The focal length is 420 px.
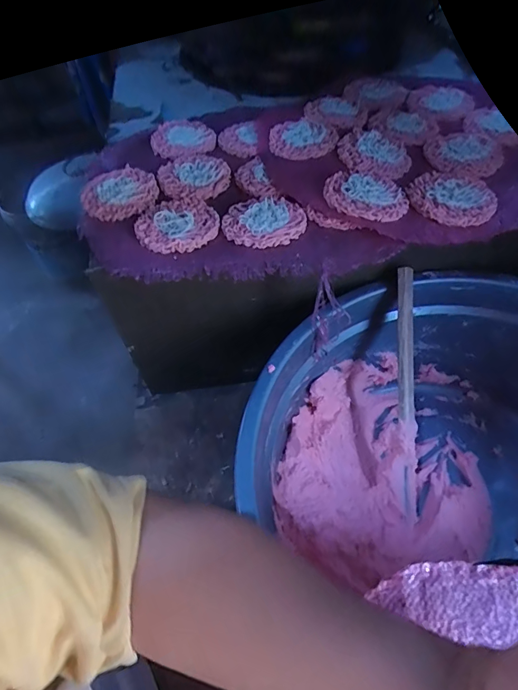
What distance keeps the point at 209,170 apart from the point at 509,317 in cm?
35.8

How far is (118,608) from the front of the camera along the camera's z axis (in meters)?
0.199

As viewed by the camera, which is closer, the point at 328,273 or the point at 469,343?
the point at 328,273

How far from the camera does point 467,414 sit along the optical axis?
530mm

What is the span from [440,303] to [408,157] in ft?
0.532

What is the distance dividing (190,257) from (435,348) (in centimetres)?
31.6

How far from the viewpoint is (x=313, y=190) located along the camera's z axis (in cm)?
41.2

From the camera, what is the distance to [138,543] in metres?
0.214

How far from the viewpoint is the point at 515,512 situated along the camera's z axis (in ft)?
1.500

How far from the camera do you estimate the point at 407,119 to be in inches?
19.58

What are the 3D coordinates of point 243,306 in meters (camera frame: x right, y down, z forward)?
(-0.017, -0.041, 0.449)

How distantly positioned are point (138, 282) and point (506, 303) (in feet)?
1.221

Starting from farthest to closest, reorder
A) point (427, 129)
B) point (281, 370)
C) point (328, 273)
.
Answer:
point (427, 129) → point (281, 370) → point (328, 273)

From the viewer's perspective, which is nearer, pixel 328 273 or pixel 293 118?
pixel 328 273

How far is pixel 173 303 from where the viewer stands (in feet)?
1.359

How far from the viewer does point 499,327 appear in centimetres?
45.8

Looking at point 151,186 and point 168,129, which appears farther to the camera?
point 168,129

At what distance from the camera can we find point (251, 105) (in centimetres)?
53.3

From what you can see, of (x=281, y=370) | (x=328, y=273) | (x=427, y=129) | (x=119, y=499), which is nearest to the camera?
(x=119, y=499)

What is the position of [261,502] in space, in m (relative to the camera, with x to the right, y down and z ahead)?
(0.002, 0.131, 0.345)

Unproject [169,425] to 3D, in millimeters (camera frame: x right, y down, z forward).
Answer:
(-120, 107, 556)

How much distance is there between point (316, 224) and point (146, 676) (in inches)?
16.48

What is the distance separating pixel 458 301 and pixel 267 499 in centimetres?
29.2
